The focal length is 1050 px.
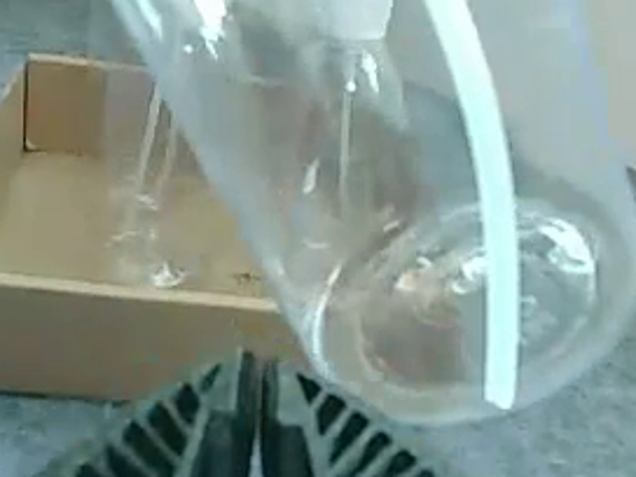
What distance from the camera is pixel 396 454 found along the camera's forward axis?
109mm

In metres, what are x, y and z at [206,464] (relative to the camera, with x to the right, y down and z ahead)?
(-0.012, 0.024, 0.115)

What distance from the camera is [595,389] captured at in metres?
0.34

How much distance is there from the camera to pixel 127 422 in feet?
0.37

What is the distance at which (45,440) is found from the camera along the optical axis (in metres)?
0.29

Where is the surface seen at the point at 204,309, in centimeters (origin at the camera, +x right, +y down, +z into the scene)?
(-3.1, 1.9, 28.9)

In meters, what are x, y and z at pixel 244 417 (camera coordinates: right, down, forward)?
(-0.008, 0.021, 0.123)

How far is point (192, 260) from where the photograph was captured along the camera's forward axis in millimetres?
370

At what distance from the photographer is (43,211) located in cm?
38.2

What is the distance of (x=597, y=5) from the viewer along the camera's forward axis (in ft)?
1.55

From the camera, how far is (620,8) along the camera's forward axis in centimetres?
46.5

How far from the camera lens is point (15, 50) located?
19.62 inches
